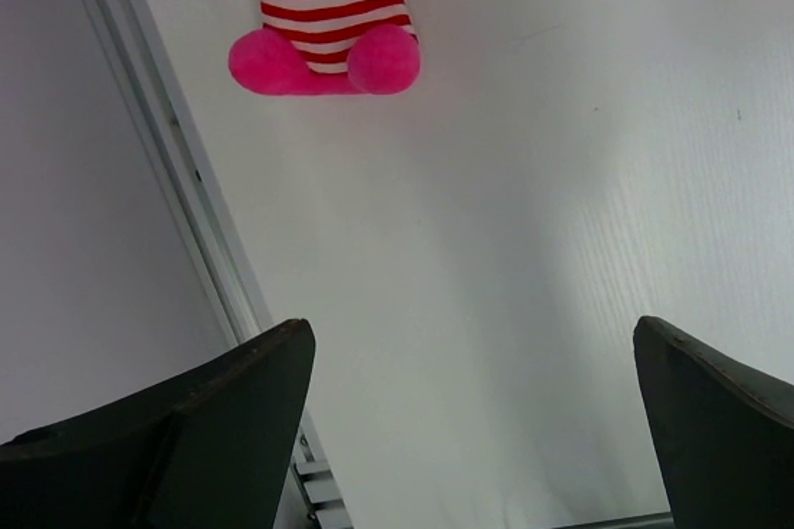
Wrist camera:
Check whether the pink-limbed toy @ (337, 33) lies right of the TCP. No
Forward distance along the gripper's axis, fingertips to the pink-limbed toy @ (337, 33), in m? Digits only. 0.210
